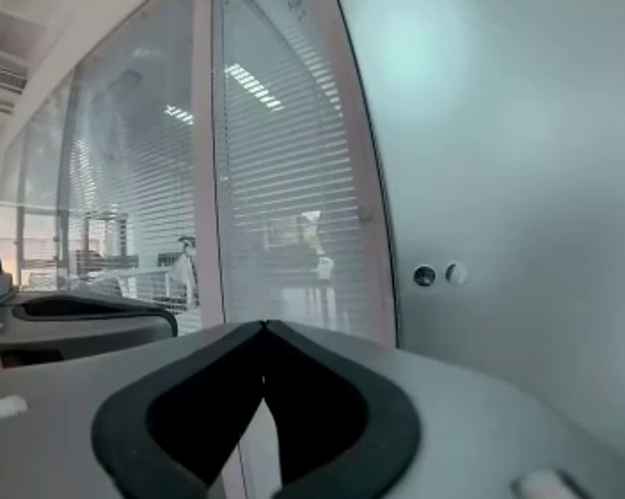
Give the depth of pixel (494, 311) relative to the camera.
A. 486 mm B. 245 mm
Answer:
A
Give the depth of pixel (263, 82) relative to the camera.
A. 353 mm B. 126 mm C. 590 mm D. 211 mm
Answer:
C
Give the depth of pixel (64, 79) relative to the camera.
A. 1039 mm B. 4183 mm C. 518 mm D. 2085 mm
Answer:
A
